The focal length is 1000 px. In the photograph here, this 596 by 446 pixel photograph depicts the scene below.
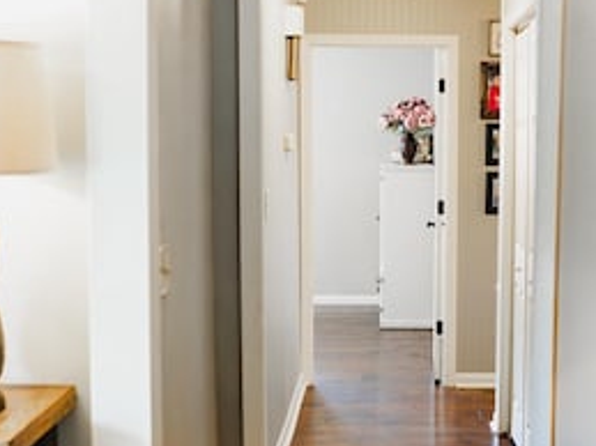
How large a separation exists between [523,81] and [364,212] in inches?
177

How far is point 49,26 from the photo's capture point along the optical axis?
7.28 feet

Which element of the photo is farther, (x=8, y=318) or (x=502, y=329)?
(x=502, y=329)

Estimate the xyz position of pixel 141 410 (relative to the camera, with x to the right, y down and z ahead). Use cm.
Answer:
(-32, 38, 207)

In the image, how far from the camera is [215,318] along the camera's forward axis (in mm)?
2964

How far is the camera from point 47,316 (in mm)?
2238

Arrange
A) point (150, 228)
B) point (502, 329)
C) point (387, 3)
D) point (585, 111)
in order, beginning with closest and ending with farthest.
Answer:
1. point (150, 228)
2. point (585, 111)
3. point (502, 329)
4. point (387, 3)

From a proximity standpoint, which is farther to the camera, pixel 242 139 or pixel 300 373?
pixel 300 373

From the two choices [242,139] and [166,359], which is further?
[242,139]

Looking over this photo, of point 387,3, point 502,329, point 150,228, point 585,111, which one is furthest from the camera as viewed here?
point 387,3

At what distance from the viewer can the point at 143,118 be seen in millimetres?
2045

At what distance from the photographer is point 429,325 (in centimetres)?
803

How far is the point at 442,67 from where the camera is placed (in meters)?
6.17

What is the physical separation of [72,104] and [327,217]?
7.01 meters

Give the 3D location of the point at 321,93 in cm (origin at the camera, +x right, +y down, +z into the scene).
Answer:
(22, -117, 915)

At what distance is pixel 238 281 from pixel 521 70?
239 centimetres

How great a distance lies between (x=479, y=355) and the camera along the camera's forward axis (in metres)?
6.13

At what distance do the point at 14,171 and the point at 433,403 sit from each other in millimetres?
4192

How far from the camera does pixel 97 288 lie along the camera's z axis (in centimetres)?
206

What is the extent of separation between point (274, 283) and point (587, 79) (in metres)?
1.90

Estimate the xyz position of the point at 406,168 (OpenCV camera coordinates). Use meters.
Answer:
(0.85, -0.42, 7.83)

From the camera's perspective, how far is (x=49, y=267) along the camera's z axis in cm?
223

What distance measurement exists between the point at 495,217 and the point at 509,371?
4.41 ft
